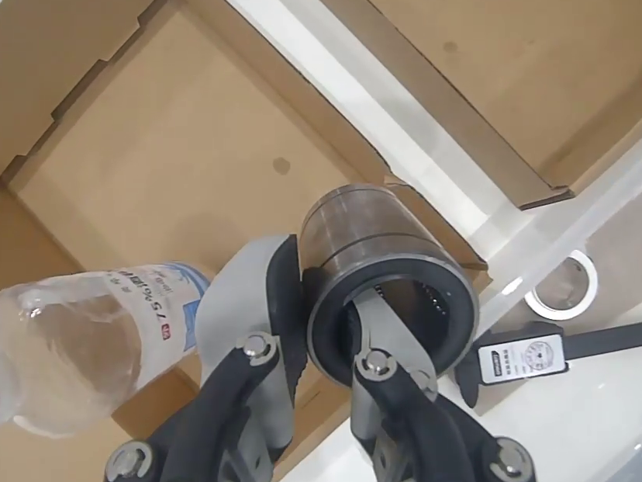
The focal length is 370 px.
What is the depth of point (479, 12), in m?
0.248
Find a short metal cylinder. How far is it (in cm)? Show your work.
Location: (360, 240)
Endpoints: (305, 288), (464, 274)
Apparent size = √((464 - 305)² + (288 - 274)²) = 160 px
True size ≈ 5.0 cm
Distance from the camera = focal length × true size / apparent size = 370 × 5.0 / 160 = 11.6 cm
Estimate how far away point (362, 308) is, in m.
0.113
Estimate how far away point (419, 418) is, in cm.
7.9
